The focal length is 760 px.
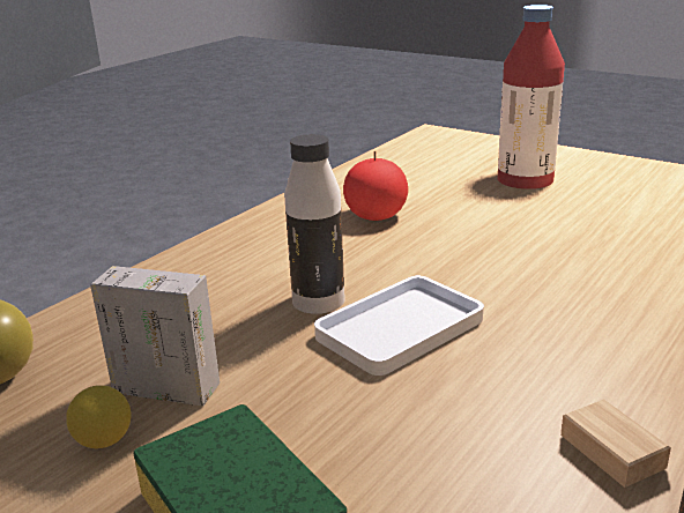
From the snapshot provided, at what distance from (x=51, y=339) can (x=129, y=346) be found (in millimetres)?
131

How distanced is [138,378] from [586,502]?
302 mm

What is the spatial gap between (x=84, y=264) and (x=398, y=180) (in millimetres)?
2149

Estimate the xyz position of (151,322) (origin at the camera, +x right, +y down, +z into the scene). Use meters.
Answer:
(-0.126, 0.044, 0.504)

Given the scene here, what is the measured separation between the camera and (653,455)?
1.447 feet

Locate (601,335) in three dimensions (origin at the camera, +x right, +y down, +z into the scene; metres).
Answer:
(0.200, 0.061, 0.589)

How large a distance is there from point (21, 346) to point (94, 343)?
0.070 metres

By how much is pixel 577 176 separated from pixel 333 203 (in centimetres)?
41.8

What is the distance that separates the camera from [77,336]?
0.615m

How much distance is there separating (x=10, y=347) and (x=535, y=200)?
1.818 feet

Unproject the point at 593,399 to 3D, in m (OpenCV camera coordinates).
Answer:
(0.170, 0.097, 0.518)

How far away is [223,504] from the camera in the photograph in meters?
0.395

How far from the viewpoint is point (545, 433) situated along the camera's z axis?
48.7 cm

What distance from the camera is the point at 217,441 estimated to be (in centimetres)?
44.1

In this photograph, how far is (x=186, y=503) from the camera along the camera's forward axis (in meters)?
0.397

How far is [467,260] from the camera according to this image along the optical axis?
0.713 meters

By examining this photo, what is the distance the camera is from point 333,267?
24.47 inches

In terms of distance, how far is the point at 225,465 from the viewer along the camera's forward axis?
16.64 inches
